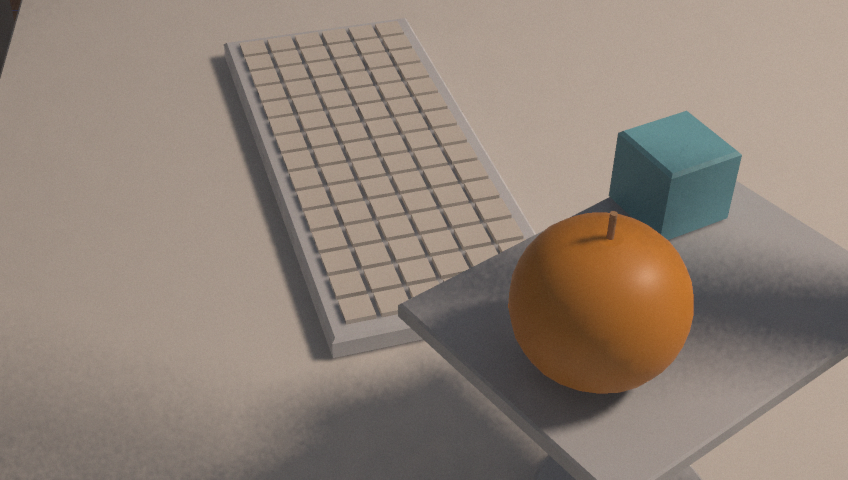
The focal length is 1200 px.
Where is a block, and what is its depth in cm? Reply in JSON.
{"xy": [674, 174], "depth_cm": 46.2}
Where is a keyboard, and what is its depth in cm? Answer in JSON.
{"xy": [371, 173], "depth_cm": 70.3}
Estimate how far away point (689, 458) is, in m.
0.40
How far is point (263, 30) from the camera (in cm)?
86.0
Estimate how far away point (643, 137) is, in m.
0.48
